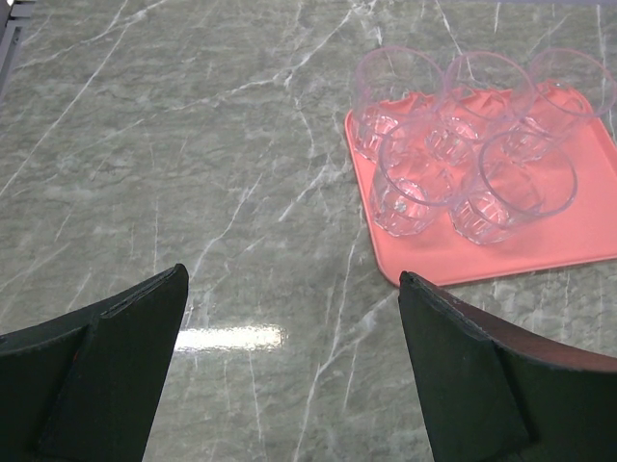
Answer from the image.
[request] Find the distance between the tray at x=578, y=231 and pixel x=464, y=180. Report lengths in centimeters. No need to be exact. Leave out the unit.
[reply] 14
[request] quick q: the tray at x=578, y=231 under 20 cm from the cam? (yes/no)
[reply] No
[request] Pixel x=404, y=363 is how far from pixel x=220, y=312 (centimeters)? No need to be exact. Leave out the unit.
[reply] 17
[request] From where this photo was taken, how far away is pixel x=404, y=363 (centimeters)? No need to be exact. Leave out the unit.
[reply] 34
[request] How far does pixel x=115, y=411 lie from the point of view of this shot (centimeters)? No need to be exact. Leave out the unit.
[reply] 10
[request] Find the depth of pixel x=425, y=62. Report lengths in centimeters. No need to be exact. Leave out the unit.
[reply] 48
[request] Is pixel x=464, y=180 nearer to the camera than pixel x=481, y=76, or the other way round?
[reply] pixel x=464, y=180
[request] Which is at less depth: pixel x=561, y=154 or pixel x=220, y=312?
[reply] pixel x=220, y=312
